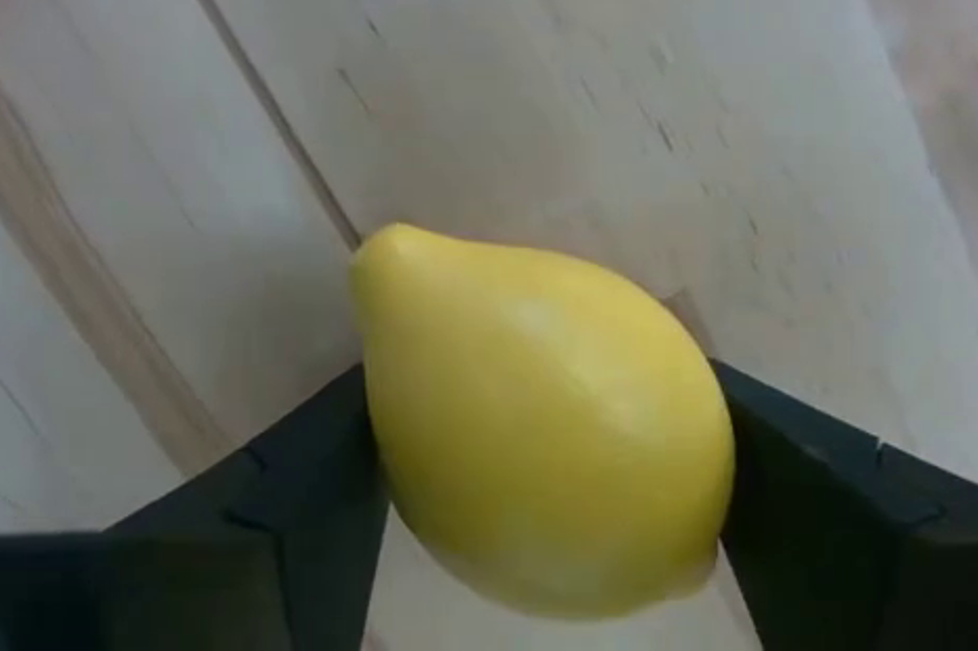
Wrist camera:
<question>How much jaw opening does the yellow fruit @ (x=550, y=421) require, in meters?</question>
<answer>It measures about 0.045 meters.</answer>
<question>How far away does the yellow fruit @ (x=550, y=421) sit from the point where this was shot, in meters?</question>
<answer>It's 0.075 meters away.</answer>
